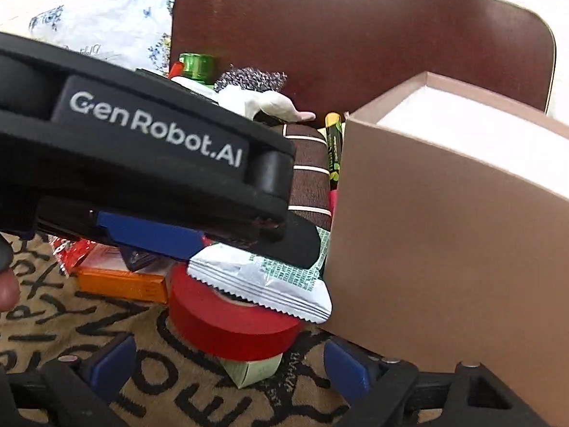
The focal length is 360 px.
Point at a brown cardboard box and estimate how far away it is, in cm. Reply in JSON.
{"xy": [455, 259], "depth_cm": 12.8}
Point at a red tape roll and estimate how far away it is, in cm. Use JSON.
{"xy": [226, 329], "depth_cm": 16.2}
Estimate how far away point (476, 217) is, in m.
0.113
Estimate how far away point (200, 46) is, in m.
0.448
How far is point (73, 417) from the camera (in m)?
0.063
